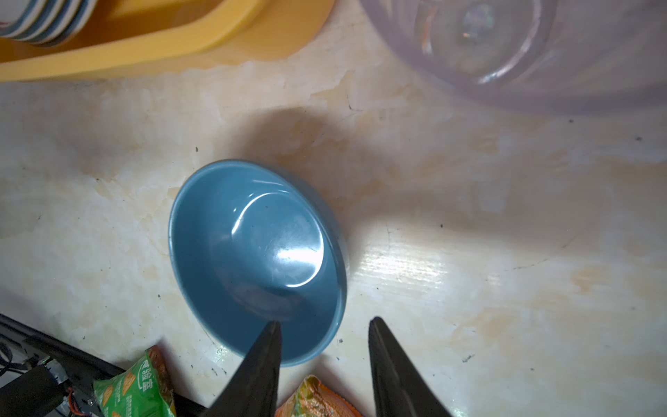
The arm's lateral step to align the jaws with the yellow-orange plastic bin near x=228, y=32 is 2.9 cm left.
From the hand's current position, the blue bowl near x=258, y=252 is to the left.
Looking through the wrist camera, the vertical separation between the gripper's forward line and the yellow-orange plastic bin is 9.8 cm up.
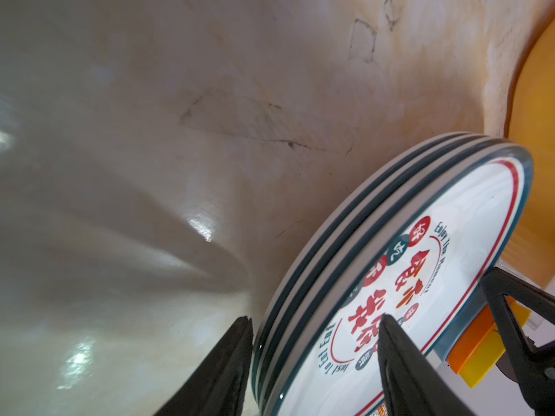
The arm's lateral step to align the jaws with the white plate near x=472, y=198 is 8.4 cm right.
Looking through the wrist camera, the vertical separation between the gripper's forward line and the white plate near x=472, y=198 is 3.4 cm up.
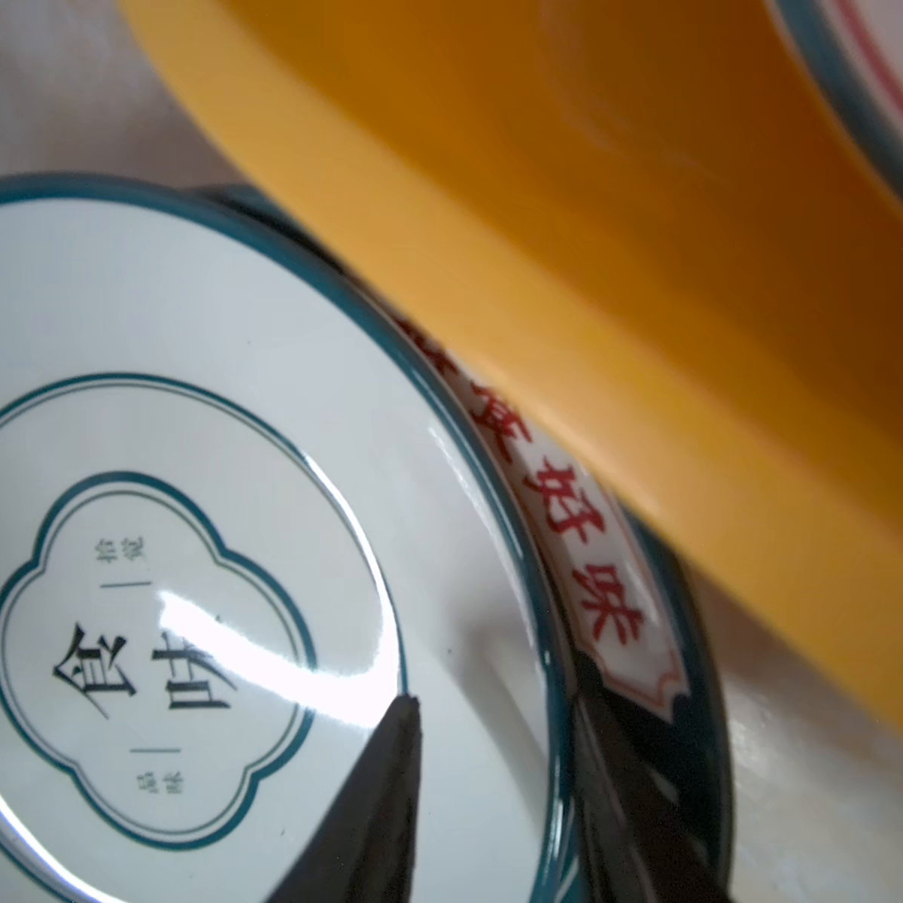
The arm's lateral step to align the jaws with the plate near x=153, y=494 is 7.7 cm left.
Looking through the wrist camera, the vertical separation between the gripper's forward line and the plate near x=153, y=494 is 2.3 cm up.
